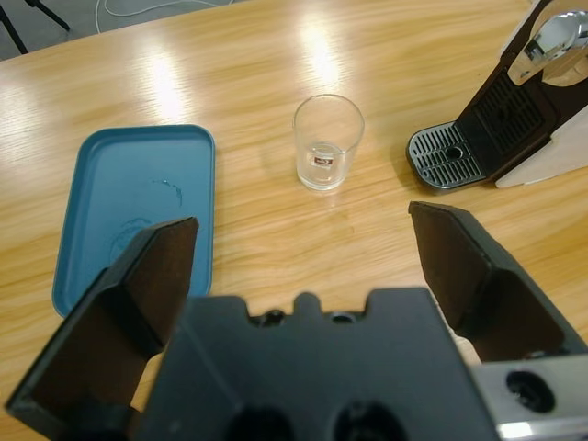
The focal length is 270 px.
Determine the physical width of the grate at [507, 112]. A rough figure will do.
5 centimetres
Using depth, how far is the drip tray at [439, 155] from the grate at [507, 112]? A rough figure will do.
7 centimetres
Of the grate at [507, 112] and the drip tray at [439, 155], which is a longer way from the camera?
the drip tray
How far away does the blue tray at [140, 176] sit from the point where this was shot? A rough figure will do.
34 centimetres
